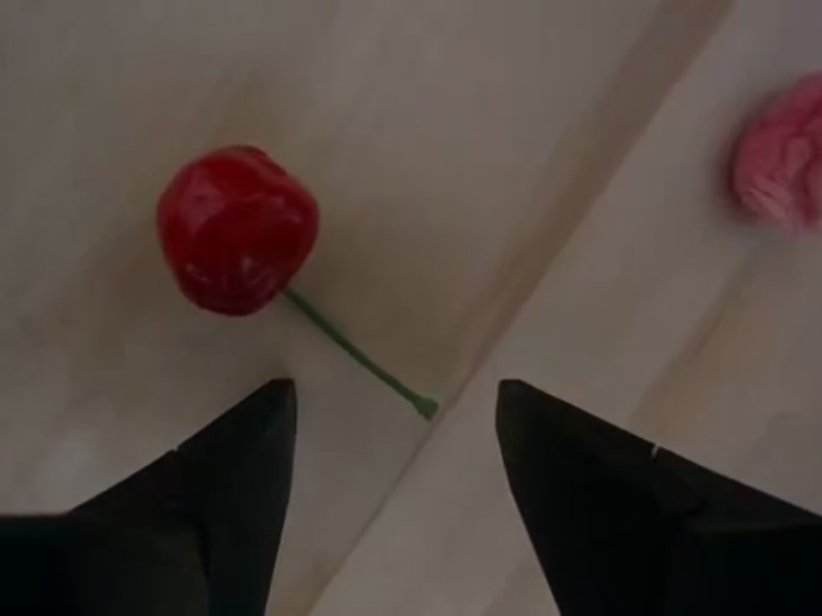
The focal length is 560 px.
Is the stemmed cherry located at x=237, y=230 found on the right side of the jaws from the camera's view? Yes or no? No.
